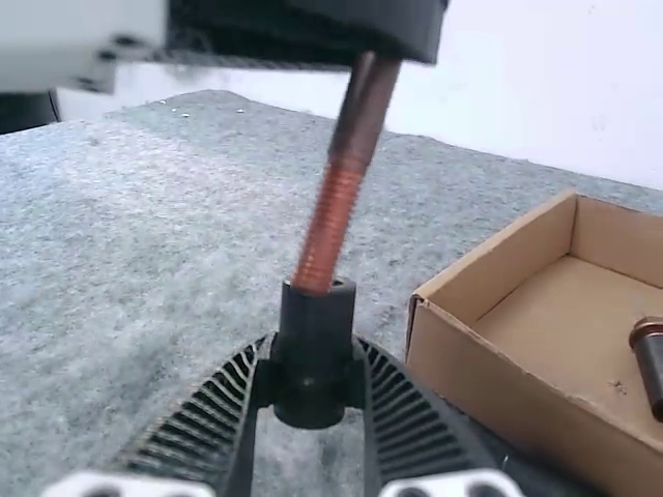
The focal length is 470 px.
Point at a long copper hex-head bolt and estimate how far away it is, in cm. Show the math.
Location: (359, 123)
Edge pixels: (309, 295), (380, 56)
Apparent size = sqrt((380 - 309)**2 + (295 - 56)**2) = 249 px
Real size ~ 5.2 cm
Depth = focal length * real size / apparent size = 470 * 5.2 / 249 = 9.8 cm
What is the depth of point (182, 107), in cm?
62.9
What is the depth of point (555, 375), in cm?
20.0
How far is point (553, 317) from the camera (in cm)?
23.5
